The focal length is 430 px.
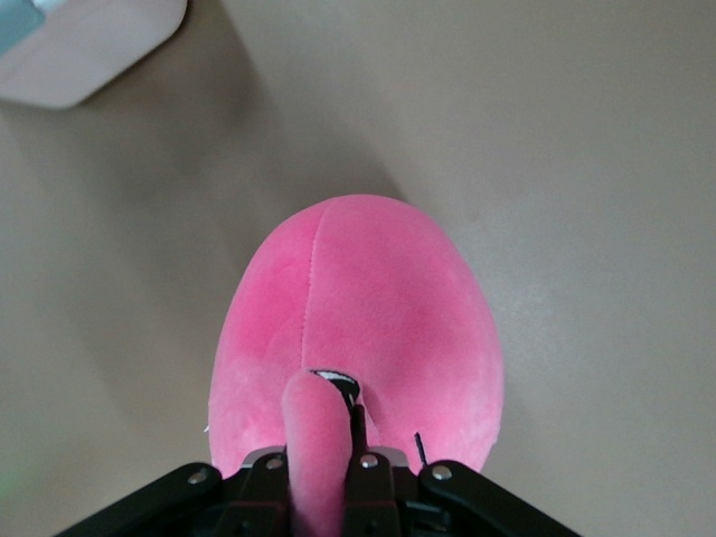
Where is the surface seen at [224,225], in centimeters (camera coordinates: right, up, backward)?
(-13.0, 4.3, -41.3)

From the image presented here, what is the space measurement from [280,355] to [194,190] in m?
0.304

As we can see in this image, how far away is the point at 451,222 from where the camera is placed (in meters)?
0.379

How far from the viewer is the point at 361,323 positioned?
0.544 feet

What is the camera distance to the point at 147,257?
42.9 cm

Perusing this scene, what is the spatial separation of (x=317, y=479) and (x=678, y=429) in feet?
1.301

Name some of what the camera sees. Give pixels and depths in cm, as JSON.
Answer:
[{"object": "toy", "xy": [369, 302], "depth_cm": 17.3}, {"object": "box", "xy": [79, 45], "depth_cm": 32.3}]

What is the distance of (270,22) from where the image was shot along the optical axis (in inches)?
15.06

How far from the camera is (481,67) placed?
361 mm

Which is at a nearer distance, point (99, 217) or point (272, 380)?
point (272, 380)

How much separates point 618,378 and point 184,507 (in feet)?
1.254

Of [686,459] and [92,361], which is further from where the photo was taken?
[92,361]

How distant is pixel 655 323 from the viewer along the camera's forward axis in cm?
36.4

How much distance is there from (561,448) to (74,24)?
511 mm

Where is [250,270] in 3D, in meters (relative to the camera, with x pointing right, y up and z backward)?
(-0.051, 0.000, -0.201)

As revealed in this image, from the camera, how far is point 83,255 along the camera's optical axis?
17.32 inches

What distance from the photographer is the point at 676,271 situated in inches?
14.02

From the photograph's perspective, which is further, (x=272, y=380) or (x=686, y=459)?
(x=686, y=459)
